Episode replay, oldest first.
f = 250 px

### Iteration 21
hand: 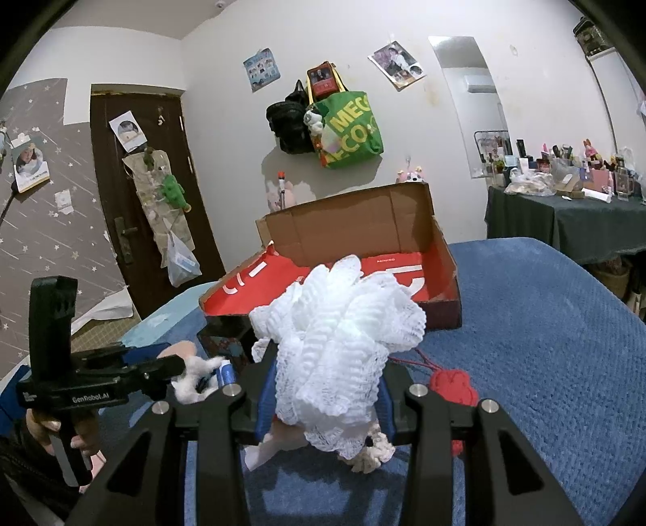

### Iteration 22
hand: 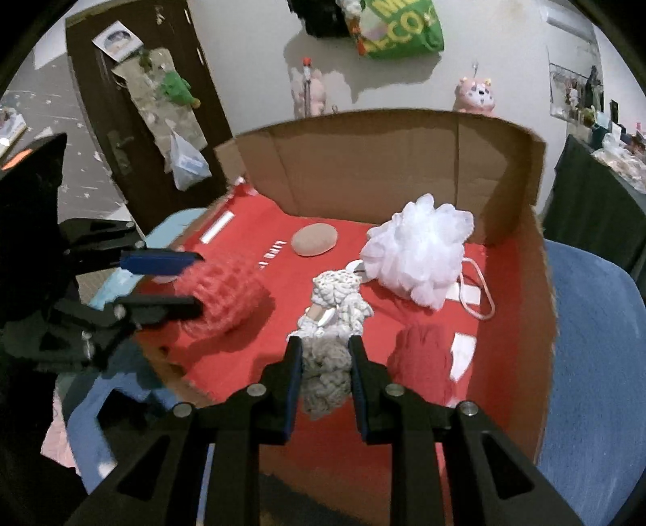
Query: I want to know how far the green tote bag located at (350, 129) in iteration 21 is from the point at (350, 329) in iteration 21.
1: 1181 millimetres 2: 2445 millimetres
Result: 1
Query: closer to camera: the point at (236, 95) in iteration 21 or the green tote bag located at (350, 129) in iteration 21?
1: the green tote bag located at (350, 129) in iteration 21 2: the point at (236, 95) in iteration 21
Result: 1
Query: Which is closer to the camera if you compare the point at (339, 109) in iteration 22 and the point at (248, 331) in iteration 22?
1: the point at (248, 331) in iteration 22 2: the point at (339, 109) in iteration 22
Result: 1
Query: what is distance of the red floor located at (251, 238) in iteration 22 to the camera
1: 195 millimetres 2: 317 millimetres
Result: 2
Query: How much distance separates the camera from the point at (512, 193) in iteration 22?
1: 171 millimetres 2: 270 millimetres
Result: 1
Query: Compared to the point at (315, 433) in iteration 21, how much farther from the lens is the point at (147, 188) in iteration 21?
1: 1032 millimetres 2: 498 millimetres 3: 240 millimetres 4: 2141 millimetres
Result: 1
